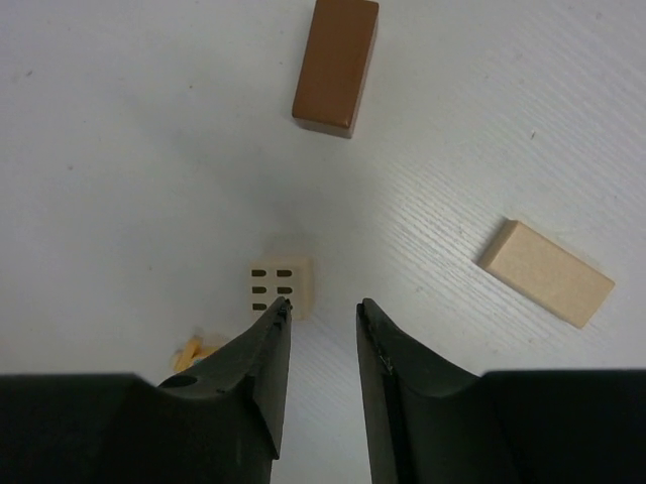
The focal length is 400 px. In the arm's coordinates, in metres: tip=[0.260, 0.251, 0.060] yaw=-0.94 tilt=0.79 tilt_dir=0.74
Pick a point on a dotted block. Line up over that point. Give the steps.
Dotted block: at (281, 285)
Where the gripper would land: (339, 279)
Gap right in the image ≈ -0.027 m
Gap up in the image ≈ 0.001 m
Image right, in the arm's axes = (cos(yaw), sin(yaw)) = (cos(-0.94), sin(-0.94)) = (0.590, -0.808)
Image up, in the arm's axes = (-sin(yaw), cos(yaw)) = (0.808, 0.590)
Move = gap right * image right + gap up * image up = -0.027 * (0.590, -0.808) + 0.001 * (0.808, 0.590) = (-0.015, 0.022) m
New position = tip + move = (0.260, 0.251) + (-0.015, 0.022) = (0.245, 0.273) m
Length of the move = sqrt((-0.015)^2 + 0.022^2) = 0.027 m
Lined up before moving (within 0.02 m)? 0.027 >= 0.02, so no
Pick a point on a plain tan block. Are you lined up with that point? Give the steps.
Plain tan block: at (545, 273)
Where the gripper would land: (339, 279)
Gap right in the image ≈ 0.104 m
Gap up in the image ≈ 0.006 m
Image right, in the arm's axes = (cos(yaw), sin(yaw)) = (cos(-0.94), sin(-0.94)) = (0.590, -0.808)
Image up, in the arm's axes = (-sin(yaw), cos(yaw)) = (0.808, 0.590)
Move = gap right * image right + gap up * image up = 0.104 * (0.590, -0.808) + 0.006 * (0.808, 0.590) = (0.066, -0.080) m
New position = tip + move = (0.260, 0.251) + (0.066, -0.080) = (0.326, 0.171) m
Length of the move = sqrt(0.066^2 + (-0.080)^2) = 0.104 m
Lined up (within 0.02 m)? 0.104 >= 0.02, so no
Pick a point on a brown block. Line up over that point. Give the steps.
Brown block: at (335, 66)
Where the gripper would land: (339, 279)
Gap right in the image ≈ 0.001 m
Gap up in the image ≈ 0.105 m
Image right, in the arm's axes = (cos(yaw), sin(yaw)) = (cos(-0.94), sin(-0.94)) = (0.590, -0.808)
Image up, in the arm's axes = (-sin(yaw), cos(yaw)) = (0.808, 0.590)
Move = gap right * image right + gap up * image up = 0.001 * (0.590, -0.808) + 0.105 * (0.808, 0.590) = (0.085, 0.061) m
New position = tip + move = (0.260, 0.251) + (0.085, 0.061) = (0.345, 0.312) m
Length of the move = sqrt(0.085^2 + 0.061^2) = 0.105 m
Lined up before moving (within 0.02 m)? 0.105 >= 0.02, so no
